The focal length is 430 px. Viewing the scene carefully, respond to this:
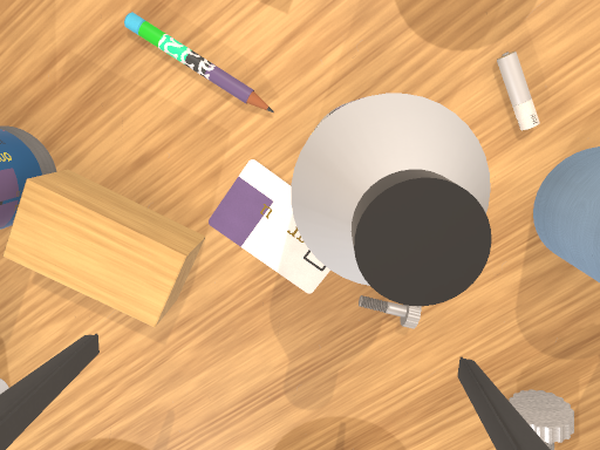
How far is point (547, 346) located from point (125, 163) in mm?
310

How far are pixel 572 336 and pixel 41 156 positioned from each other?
371mm

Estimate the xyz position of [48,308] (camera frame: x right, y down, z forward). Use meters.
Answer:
(-0.183, 0.061, 0.313)

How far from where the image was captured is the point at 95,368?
0.324 meters

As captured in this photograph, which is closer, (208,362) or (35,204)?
(35,204)

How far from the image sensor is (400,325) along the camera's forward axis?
11.74 inches

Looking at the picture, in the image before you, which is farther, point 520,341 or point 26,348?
point 26,348

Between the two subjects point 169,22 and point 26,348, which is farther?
point 26,348

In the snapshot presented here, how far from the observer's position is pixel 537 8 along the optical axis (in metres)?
0.242

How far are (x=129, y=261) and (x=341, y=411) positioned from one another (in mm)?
188

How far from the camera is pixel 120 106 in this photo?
271mm

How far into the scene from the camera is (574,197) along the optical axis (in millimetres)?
230

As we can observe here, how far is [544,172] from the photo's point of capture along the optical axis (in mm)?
265

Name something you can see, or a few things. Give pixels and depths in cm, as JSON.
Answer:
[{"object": "card", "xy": [267, 225], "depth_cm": 28.5}, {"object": "battery", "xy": [518, 90], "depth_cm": 24.4}, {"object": "block", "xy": [102, 245], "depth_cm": 25.2}, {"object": "bottle", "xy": [404, 211], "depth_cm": 9.4}, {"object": "pen", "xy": [193, 61], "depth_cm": 25.2}, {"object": "bolt", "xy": [394, 308], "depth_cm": 28.1}]

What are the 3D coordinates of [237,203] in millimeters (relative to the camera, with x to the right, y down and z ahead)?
(-41, -14, 282)

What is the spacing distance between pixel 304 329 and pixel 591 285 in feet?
0.632

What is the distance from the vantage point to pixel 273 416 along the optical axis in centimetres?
32.5

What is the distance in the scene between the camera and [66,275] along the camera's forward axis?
25.8cm
